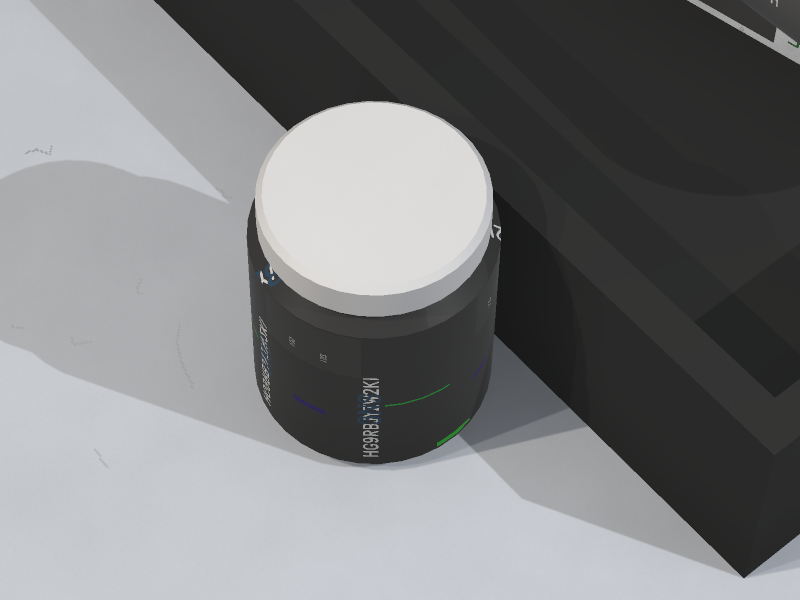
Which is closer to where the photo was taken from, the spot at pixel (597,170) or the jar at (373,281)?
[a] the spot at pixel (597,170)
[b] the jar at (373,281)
b

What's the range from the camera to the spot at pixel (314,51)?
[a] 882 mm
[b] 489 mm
a

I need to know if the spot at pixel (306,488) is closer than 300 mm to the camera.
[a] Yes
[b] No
b

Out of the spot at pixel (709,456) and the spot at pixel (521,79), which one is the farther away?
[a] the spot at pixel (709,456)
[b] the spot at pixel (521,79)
b

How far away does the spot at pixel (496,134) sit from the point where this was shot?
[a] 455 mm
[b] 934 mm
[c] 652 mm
b

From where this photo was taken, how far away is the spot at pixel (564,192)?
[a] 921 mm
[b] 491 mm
a

